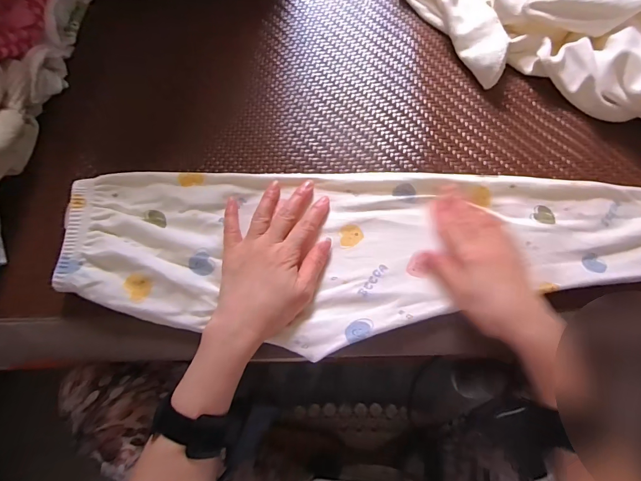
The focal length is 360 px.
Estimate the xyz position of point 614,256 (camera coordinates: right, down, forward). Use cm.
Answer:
(31.8, 1.8, 37.0)

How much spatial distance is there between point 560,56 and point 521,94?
5.6 centimetres

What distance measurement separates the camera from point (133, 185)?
0.399 meters

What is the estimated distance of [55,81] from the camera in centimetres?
44.4

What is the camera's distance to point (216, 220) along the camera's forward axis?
398mm

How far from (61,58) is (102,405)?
0.403 m

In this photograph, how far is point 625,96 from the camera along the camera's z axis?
0.400 metres

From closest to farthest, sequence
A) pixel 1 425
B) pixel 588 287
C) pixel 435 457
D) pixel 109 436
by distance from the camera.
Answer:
pixel 588 287
pixel 109 436
pixel 435 457
pixel 1 425

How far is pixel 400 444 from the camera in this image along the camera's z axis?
530 mm

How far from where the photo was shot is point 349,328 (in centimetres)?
35.5

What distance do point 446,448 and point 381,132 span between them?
438mm

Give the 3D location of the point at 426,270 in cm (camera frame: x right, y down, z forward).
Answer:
(11.1, 3.1, 36.7)

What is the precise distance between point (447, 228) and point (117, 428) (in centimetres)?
41.9

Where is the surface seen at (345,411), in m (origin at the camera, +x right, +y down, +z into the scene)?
(0.045, 0.286, 0.605)

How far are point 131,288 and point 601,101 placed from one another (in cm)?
56.3

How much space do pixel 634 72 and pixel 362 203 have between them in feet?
1.140

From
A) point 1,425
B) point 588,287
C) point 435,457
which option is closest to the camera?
point 588,287

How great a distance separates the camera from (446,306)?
35.0 centimetres

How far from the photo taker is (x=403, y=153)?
1.392 ft

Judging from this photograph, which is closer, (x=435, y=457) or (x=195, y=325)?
(x=195, y=325)

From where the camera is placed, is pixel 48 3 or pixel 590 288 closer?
pixel 590 288

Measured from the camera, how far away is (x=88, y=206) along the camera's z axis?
1.240ft

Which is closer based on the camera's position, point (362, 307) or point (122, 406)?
point (362, 307)
